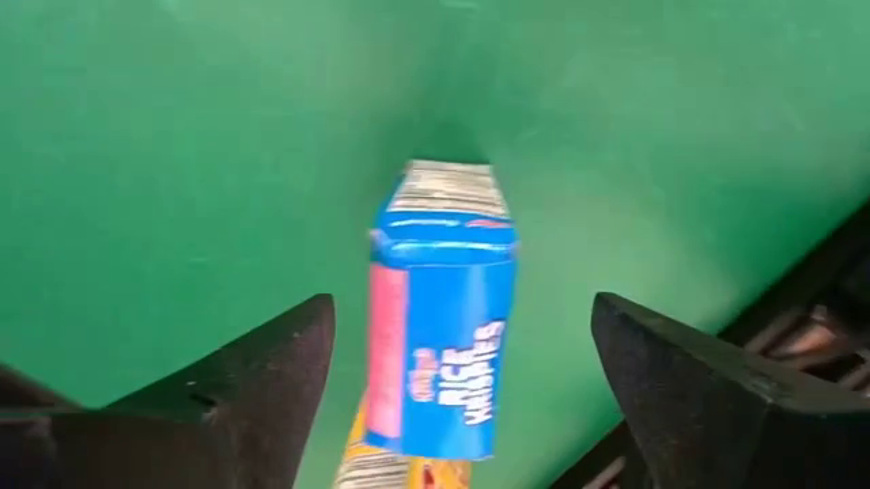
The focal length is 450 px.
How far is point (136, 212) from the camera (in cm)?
26.3
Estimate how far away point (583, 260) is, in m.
0.237
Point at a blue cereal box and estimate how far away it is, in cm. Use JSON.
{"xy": [442, 272], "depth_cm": 11.7}
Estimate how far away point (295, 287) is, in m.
0.266
